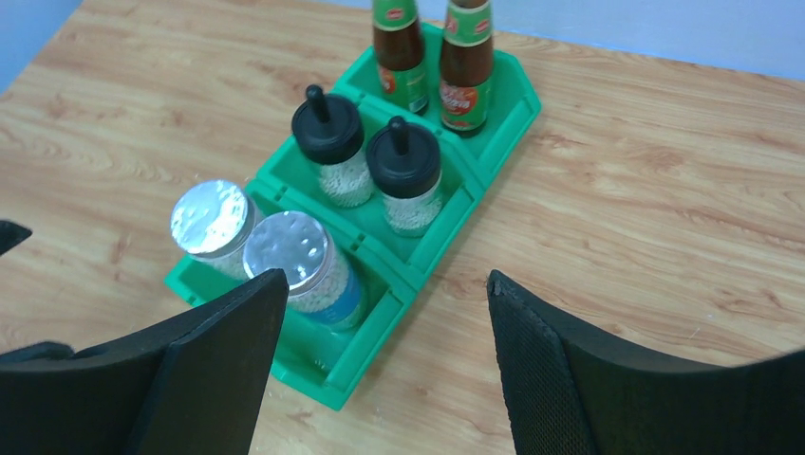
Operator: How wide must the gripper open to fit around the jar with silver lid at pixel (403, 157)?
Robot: ~5.6 centimeters
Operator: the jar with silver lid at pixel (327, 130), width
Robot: ~5.5 centimeters
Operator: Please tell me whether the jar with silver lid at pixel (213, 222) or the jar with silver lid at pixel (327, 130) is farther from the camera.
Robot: the jar with silver lid at pixel (327, 130)
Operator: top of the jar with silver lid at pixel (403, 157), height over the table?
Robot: ~14.6 centimeters
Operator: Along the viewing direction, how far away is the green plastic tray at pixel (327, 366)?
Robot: ~37.8 centimeters
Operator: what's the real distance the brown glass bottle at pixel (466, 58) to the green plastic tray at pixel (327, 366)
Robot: ~30.7 centimeters
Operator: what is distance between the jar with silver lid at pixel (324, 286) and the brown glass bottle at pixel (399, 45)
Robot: ~23.8 centimeters
